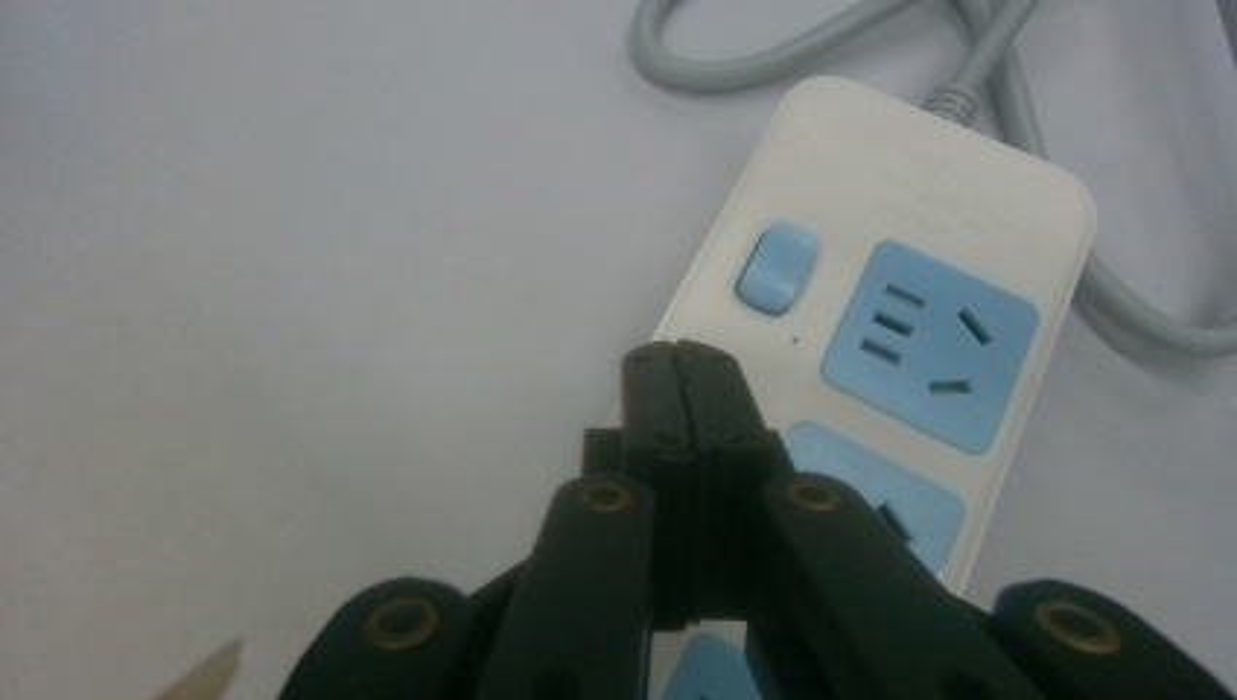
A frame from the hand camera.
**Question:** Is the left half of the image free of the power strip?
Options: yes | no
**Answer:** yes

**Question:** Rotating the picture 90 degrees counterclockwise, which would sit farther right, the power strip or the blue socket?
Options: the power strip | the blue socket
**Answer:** the blue socket

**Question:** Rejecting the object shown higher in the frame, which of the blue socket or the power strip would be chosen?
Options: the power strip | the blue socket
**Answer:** the blue socket

